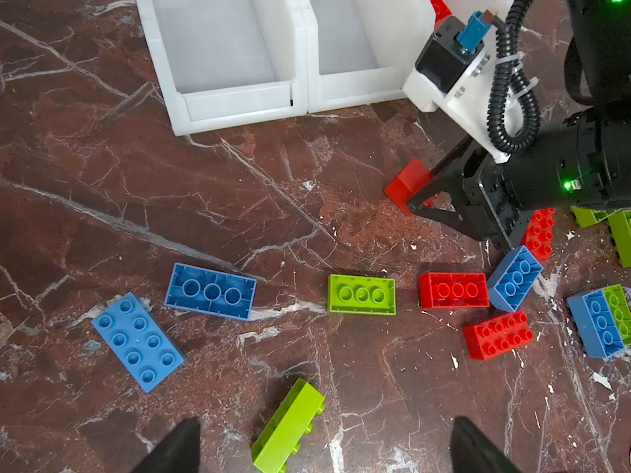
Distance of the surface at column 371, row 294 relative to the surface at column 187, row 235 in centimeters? 17.2
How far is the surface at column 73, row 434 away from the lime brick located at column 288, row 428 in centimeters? 15.4
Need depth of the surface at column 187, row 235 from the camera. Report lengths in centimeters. 28.8
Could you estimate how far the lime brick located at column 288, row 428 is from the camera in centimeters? 23.8
